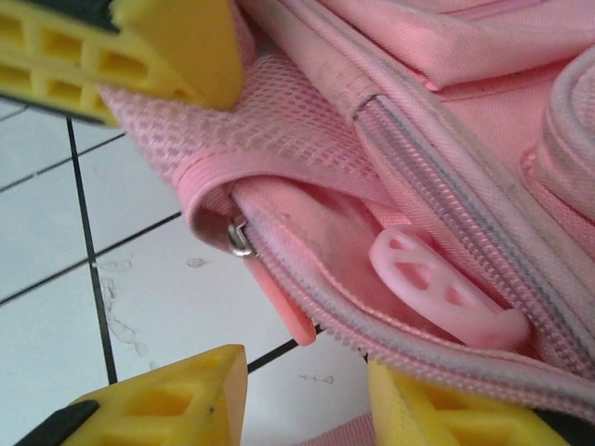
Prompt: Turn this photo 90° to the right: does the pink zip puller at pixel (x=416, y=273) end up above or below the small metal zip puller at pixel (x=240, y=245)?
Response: Below.

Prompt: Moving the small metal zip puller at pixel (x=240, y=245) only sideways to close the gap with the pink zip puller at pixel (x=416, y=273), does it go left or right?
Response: Right.

